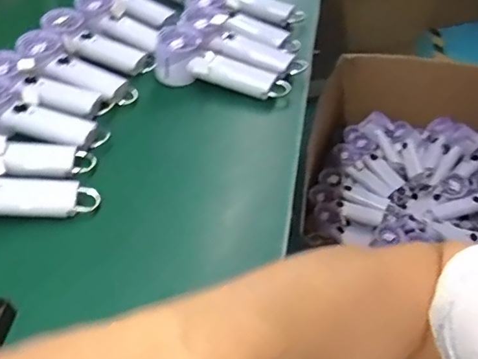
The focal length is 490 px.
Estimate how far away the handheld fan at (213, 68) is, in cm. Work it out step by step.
Edges: (154, 69), (291, 88)
Real size ≈ 19.8 cm
Size in the image = sqrt((291 - 154)^2 + (88 - 69)^2) = 138 px
Distance from the camera = focal length * real size / size in the image = 490 * 19.8 / 138 = 70.3 cm
